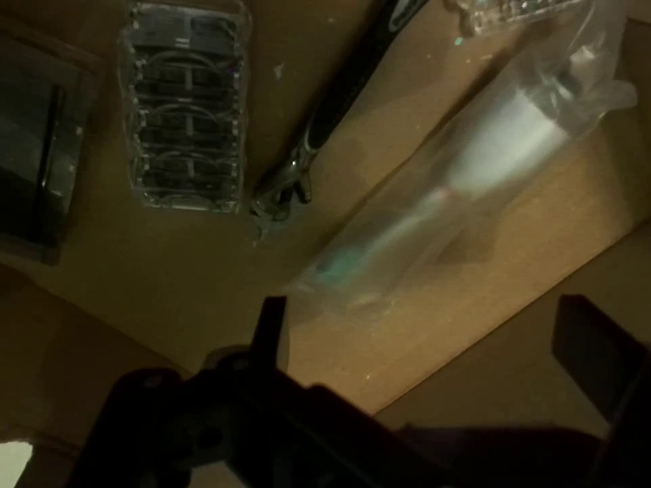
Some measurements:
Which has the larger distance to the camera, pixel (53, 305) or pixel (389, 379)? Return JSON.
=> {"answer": "pixel (389, 379)"}
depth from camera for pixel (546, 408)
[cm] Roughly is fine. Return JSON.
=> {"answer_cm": 23}
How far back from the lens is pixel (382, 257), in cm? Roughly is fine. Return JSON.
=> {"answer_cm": 24}
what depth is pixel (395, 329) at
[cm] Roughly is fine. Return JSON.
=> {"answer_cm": 27}
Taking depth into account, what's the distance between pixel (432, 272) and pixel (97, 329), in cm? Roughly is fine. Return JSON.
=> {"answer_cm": 18}
